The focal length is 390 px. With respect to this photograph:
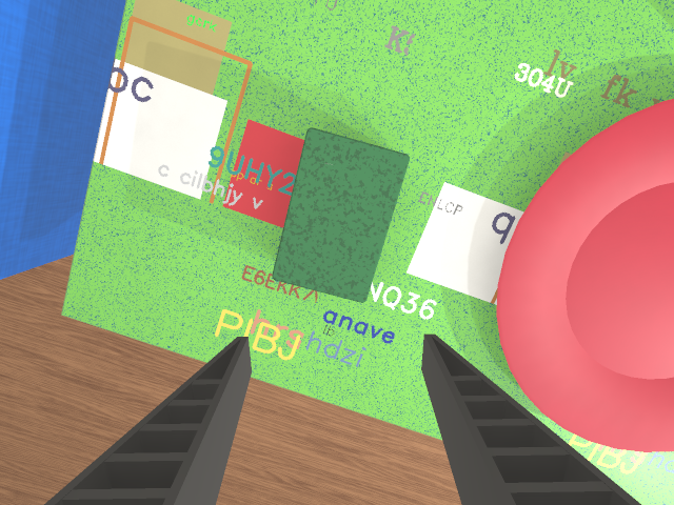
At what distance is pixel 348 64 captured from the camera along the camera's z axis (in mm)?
259

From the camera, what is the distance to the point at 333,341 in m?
0.306

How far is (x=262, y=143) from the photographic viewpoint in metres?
0.272

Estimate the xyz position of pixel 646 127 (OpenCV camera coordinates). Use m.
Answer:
(0.201, -0.081, 0.251)

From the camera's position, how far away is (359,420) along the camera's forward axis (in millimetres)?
1048

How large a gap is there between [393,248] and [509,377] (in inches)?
5.64

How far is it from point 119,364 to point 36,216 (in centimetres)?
80.0

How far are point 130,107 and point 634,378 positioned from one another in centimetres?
43.0

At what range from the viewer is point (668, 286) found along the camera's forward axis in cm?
28.7

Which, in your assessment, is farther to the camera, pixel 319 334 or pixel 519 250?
pixel 319 334

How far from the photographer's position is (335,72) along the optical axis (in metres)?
0.261

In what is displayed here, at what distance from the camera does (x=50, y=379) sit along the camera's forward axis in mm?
1035

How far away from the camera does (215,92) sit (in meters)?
0.265

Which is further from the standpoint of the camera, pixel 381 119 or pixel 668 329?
pixel 668 329

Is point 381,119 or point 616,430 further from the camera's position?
point 616,430

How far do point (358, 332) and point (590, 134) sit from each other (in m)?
0.218

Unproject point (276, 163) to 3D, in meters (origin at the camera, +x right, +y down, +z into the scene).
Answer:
(-0.043, -0.063, 0.275)

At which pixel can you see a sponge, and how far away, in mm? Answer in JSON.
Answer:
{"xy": [338, 215], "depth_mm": 244}
